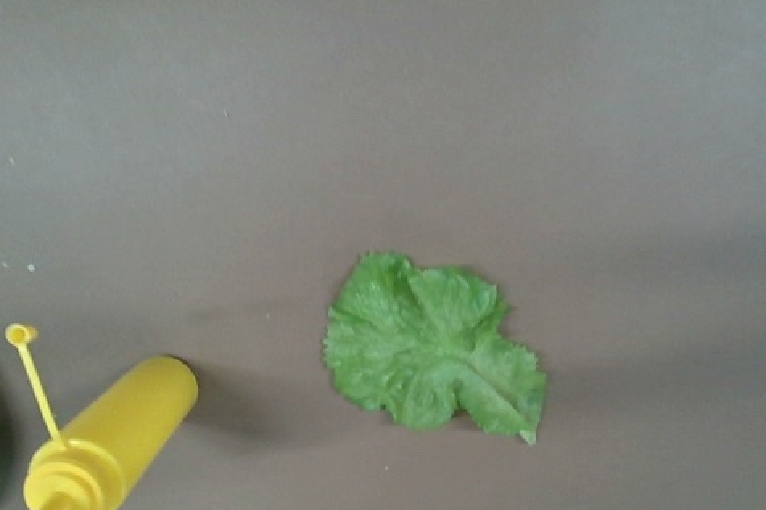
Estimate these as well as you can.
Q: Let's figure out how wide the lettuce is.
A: 14.3 centimeters or so.
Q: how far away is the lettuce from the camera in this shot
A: Around 41.3 centimeters.
